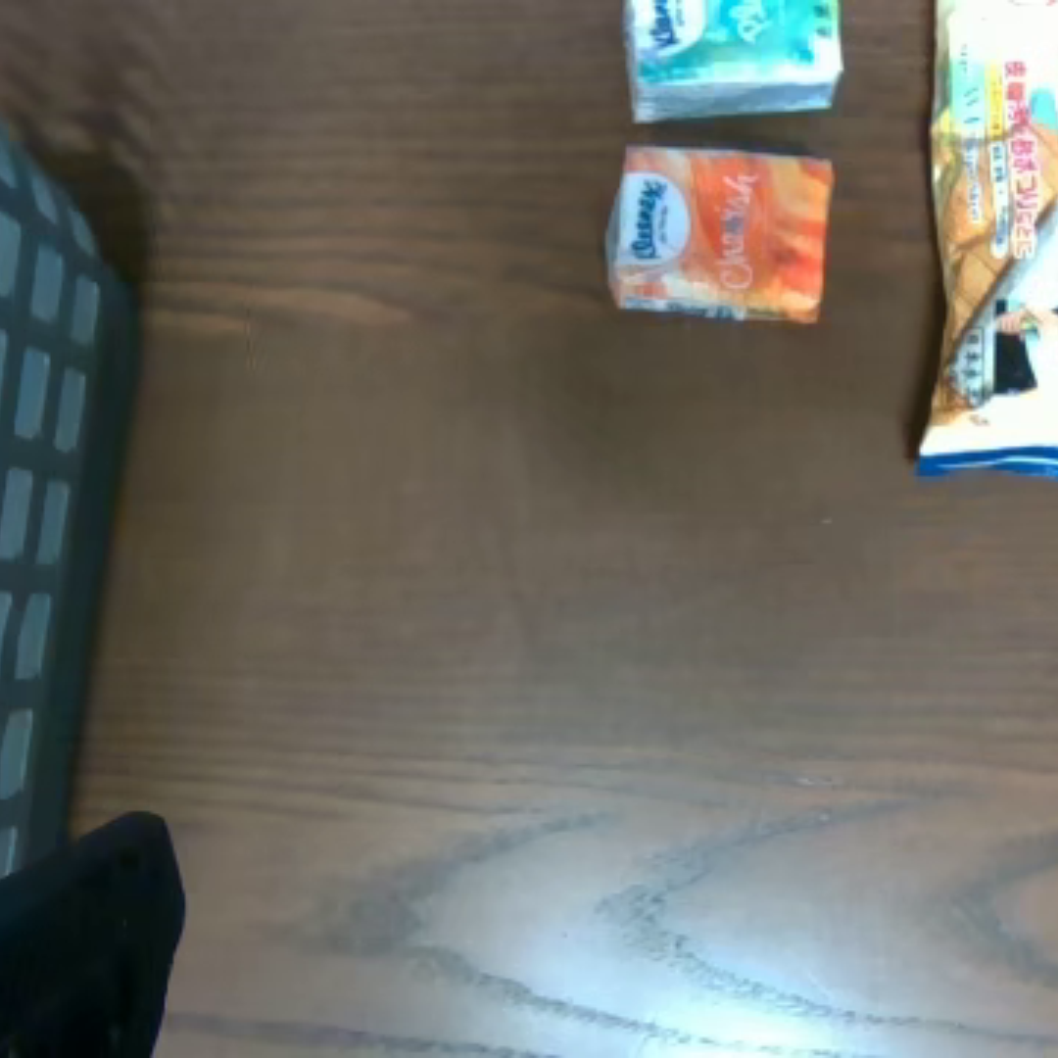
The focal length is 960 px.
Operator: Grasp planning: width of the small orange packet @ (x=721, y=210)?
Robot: about 7.3cm
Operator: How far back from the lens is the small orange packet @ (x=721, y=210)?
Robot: about 32.8cm
